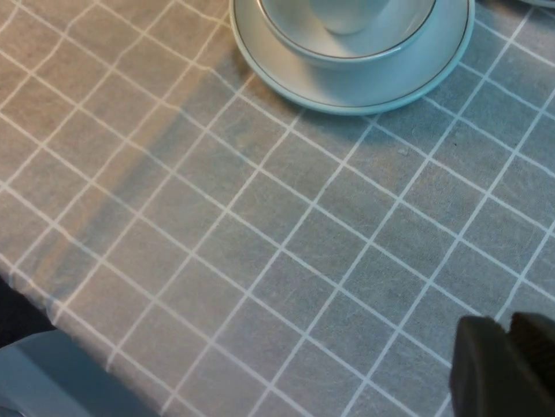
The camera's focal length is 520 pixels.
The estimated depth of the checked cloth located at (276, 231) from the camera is 37 centimetres.
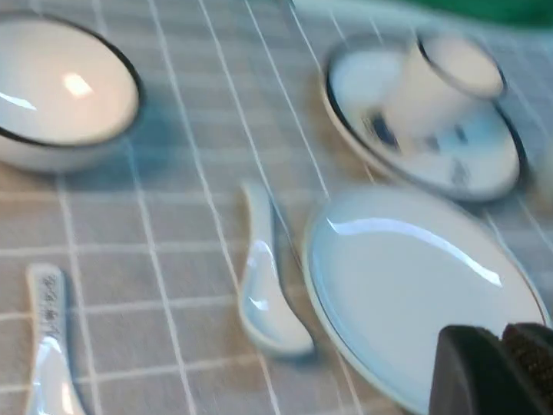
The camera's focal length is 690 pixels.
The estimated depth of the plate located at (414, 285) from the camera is 48 centimetres.
